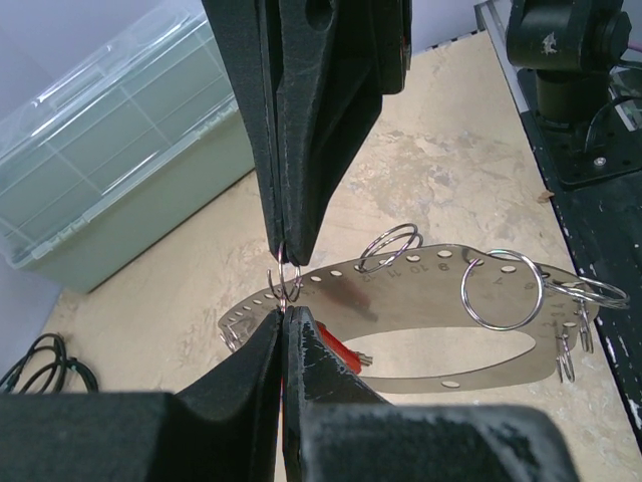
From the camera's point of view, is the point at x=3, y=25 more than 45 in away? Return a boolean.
False
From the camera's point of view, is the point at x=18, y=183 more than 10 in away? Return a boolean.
True
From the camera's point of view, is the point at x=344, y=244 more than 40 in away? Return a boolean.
False
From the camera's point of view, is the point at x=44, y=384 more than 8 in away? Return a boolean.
True
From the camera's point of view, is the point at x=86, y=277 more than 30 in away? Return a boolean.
False
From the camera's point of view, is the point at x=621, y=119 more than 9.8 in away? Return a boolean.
True
